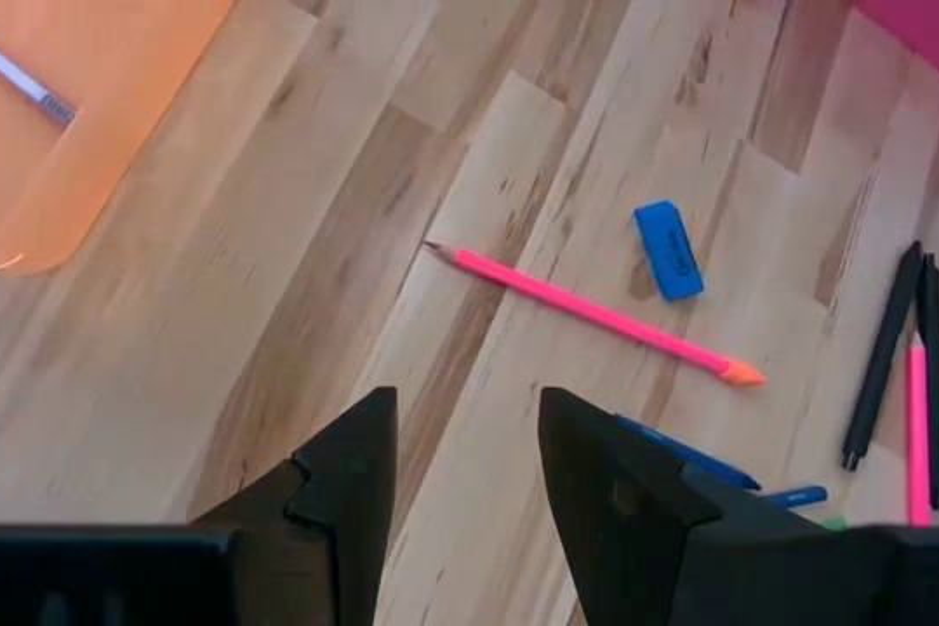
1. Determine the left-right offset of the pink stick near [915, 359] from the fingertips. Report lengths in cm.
My estimate is 27.1 cm right.
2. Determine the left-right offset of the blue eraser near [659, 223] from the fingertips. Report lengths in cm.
My estimate is 10.8 cm right.
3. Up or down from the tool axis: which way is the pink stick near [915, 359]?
The gripper should go down.
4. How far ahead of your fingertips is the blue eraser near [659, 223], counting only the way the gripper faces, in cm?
Around 19.0 cm forward.
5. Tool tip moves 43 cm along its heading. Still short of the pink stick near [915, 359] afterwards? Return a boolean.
False
